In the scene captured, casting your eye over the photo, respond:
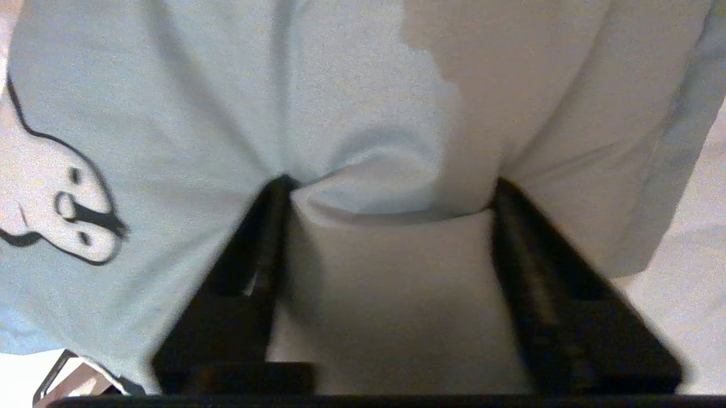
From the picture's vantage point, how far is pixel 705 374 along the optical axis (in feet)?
0.570

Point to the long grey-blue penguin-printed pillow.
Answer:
(351, 90)

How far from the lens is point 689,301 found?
17.5cm
